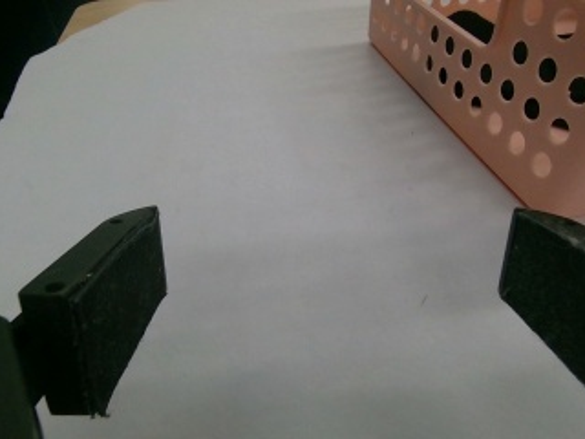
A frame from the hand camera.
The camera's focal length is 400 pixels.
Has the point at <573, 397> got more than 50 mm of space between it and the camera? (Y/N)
Y
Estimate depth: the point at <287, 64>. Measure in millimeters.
Roughly 294 mm.
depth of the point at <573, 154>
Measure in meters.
Somewhere near 0.156 m.
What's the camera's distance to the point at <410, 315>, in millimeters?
Depth: 147 mm.
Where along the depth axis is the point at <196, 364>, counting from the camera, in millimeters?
Roughly 136 mm from the viewpoint.
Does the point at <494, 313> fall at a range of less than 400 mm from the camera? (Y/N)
Y
